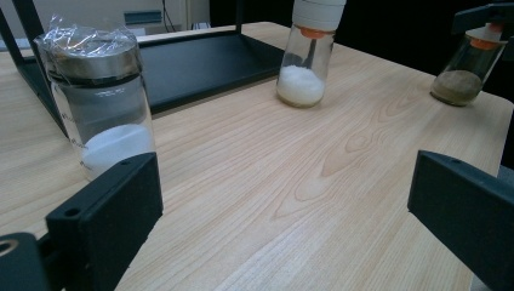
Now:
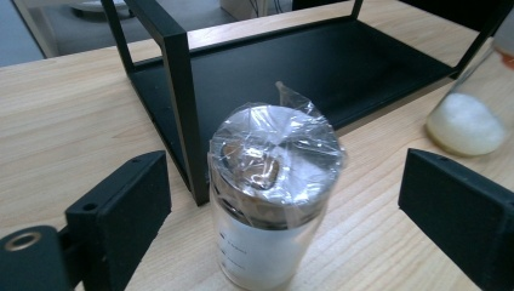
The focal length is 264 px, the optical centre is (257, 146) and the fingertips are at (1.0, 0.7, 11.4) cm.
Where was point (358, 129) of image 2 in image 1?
[224, 96]
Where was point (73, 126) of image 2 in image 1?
out of view
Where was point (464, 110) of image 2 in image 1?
[295, 74]
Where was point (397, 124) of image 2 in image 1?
[257, 92]
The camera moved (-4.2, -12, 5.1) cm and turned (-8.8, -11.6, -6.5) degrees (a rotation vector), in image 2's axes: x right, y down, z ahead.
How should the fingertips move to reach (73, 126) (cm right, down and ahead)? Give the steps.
Match in image 1: out of view, so can't triangulate
Depth ≈ 26.3 cm
Right of the camera ≈ -18.5 cm
Down from the camera ≈ -1.9 cm
Offset = (right, down, depth) − fingertips = (-18.5, -1.9, 26.3) − (1.0, 0.7, 11.4) = (-19.5, -2.6, 14.9) cm
Between the fingers? no
